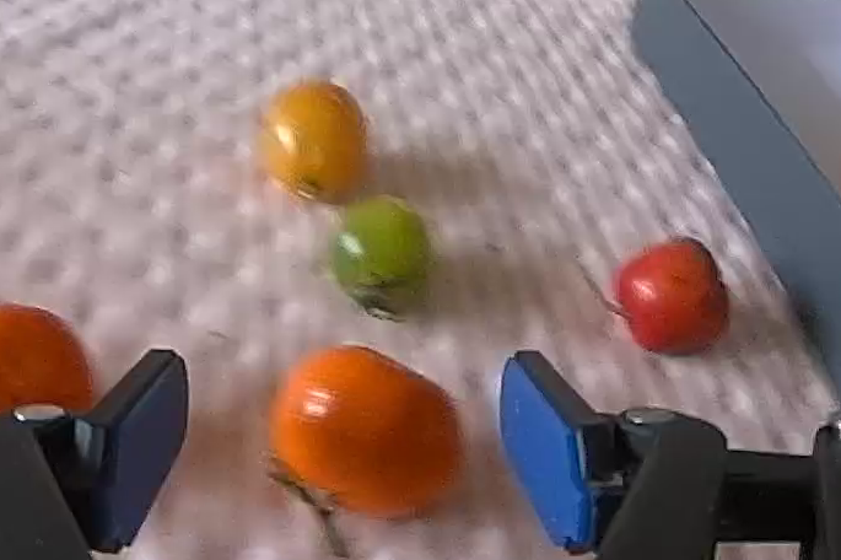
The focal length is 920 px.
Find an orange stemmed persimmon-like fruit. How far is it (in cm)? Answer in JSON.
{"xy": [365, 427], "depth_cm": 17.4}
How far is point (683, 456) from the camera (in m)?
0.093
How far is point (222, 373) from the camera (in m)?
0.223
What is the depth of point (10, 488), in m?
0.083
